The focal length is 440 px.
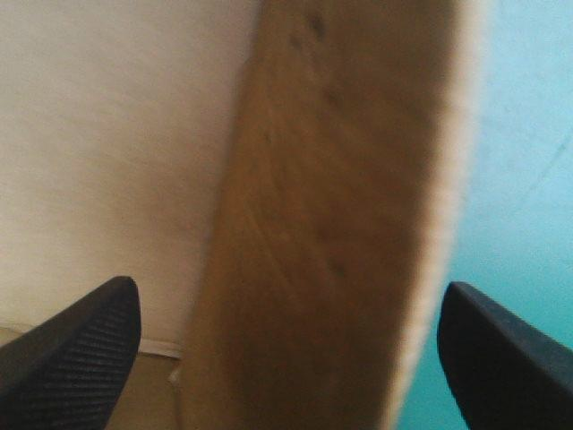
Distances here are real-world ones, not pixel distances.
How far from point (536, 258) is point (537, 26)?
0.085m

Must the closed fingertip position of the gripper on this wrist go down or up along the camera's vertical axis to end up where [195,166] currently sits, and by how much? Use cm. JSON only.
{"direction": "up", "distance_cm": 4.2}

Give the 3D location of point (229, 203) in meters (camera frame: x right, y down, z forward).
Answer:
(-0.020, 0.003, 0.161)

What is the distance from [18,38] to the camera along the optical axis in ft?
0.472

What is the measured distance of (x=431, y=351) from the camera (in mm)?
189

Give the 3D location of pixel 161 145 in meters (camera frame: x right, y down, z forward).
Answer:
(-0.044, -0.017, 0.157)

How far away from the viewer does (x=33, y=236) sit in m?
0.168

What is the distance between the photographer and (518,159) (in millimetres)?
159

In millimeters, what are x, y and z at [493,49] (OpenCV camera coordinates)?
(68, -48, 147)

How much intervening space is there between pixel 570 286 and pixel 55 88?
20.4 centimetres

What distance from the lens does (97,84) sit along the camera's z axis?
5.86 inches

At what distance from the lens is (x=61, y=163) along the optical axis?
0.158m

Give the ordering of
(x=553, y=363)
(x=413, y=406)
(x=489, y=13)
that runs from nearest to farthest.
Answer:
(x=553, y=363) < (x=489, y=13) < (x=413, y=406)

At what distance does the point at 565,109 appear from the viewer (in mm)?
153

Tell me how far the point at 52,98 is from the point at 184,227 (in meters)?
0.063

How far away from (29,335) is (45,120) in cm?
9.0

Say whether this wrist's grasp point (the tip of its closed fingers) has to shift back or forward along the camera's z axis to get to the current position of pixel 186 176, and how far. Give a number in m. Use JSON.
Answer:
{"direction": "forward", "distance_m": 0.039}

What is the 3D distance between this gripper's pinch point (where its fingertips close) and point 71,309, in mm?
55

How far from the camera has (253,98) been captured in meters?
0.150

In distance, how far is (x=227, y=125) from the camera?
0.156 m

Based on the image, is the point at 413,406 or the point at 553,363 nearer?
the point at 553,363

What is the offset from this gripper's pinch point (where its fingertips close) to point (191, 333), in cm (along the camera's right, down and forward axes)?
(-4.0, 2.5, 5.9)

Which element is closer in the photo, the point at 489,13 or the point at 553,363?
the point at 553,363

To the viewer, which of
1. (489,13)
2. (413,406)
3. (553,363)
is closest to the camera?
(553,363)

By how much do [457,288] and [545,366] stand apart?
0.035 m

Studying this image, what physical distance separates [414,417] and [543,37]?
0.532 feet

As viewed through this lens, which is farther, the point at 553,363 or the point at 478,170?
the point at 478,170
